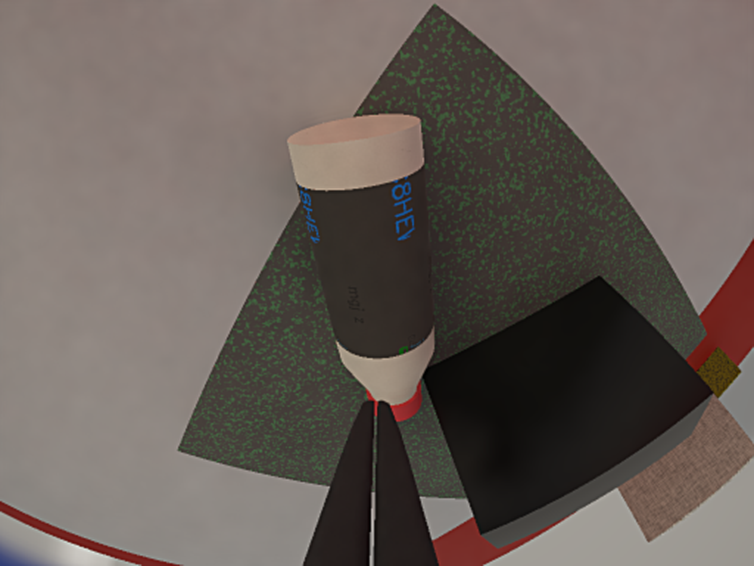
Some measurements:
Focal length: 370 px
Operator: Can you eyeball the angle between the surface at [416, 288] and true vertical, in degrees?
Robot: 58
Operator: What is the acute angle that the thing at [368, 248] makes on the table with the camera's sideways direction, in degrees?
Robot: 83
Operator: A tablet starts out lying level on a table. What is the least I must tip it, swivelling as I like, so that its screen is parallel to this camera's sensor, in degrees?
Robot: 35
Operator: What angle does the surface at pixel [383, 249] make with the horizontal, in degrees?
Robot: 4
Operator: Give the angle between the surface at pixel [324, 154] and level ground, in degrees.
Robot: 31
